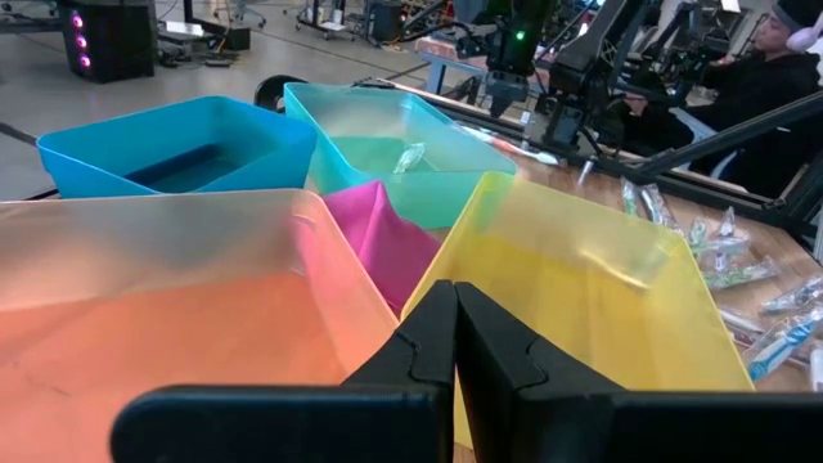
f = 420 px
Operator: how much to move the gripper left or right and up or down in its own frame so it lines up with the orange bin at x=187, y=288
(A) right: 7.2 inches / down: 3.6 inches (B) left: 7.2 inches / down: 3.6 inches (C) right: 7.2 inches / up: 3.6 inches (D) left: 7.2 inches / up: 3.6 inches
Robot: (B) left: 7.2 inches / down: 3.6 inches
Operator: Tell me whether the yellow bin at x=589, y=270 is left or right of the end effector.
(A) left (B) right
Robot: (B) right
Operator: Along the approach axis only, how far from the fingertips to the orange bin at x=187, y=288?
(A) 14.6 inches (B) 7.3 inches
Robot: (B) 7.3 inches
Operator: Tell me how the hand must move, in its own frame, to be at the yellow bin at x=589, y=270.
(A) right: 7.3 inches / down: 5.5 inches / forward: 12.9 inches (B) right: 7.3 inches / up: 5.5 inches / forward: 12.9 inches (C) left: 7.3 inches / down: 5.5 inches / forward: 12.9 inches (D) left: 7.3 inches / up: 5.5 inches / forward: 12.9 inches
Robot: (A) right: 7.3 inches / down: 5.5 inches / forward: 12.9 inches
